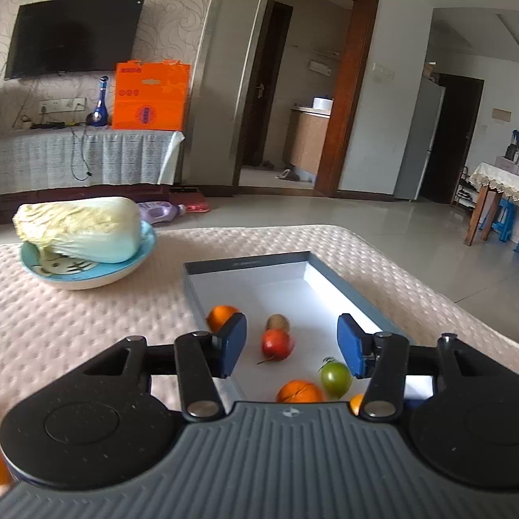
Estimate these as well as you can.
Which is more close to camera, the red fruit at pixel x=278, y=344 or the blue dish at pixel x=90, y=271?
The red fruit
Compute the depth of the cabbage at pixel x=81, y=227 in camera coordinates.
29.6 centimetres
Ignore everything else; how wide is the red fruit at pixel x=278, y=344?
3.0 centimetres
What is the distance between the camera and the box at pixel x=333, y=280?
36.2 centimetres
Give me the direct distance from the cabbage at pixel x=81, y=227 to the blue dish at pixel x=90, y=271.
5.7 centimetres
